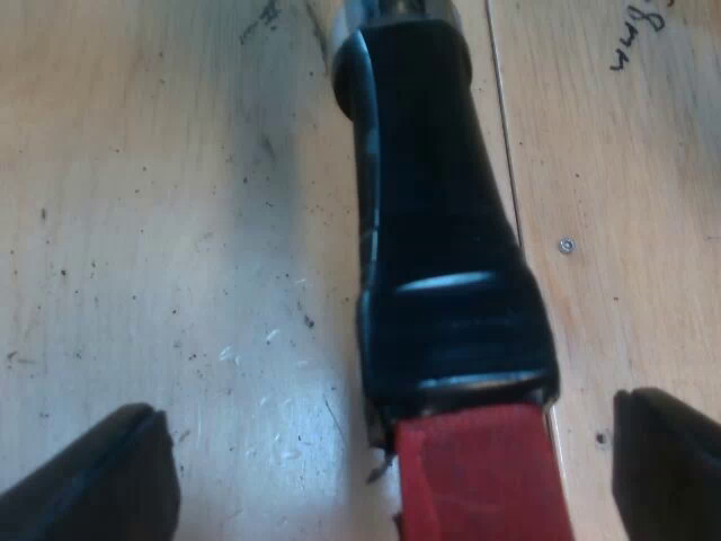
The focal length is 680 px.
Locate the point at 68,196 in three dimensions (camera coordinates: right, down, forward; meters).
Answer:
(-0.111, -0.034, 0.253)

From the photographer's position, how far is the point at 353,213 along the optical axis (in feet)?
0.842

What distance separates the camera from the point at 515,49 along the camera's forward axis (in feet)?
0.926

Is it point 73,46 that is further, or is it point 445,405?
point 73,46

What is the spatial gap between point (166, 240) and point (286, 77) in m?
0.082

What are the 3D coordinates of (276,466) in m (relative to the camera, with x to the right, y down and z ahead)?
(-0.031, 0.059, 0.227)

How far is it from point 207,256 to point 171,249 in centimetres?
1.3

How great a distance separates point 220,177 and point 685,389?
18.5 cm

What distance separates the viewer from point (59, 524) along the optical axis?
82 millimetres

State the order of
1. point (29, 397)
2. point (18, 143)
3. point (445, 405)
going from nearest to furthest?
point (445, 405)
point (29, 397)
point (18, 143)

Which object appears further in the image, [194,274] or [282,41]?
[282,41]

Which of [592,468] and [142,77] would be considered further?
[142,77]

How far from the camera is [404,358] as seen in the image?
92 millimetres

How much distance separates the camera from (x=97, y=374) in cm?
23.3

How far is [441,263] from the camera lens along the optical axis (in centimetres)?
9.9

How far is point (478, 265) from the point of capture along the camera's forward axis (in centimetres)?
9.8

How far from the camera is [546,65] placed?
0.280m

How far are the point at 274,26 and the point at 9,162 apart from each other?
0.377ft

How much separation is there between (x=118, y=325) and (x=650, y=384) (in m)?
0.187

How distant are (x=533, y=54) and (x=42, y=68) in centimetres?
19.6

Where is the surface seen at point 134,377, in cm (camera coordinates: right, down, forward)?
(-8.0, 3.0, 23.4)

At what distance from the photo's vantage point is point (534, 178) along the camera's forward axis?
26.4cm

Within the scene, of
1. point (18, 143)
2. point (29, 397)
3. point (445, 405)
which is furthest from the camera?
point (18, 143)
